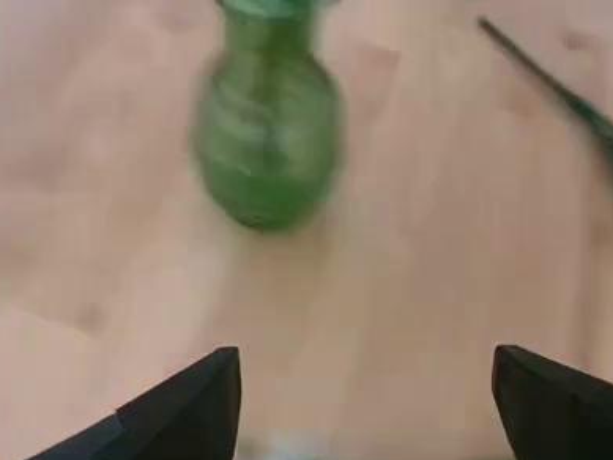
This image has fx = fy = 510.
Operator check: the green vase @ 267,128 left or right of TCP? left
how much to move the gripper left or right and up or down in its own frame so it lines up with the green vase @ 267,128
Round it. left by 3 centimetres, then up by 5 centimetres
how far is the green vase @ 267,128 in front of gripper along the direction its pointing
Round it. approx. 13 centimetres
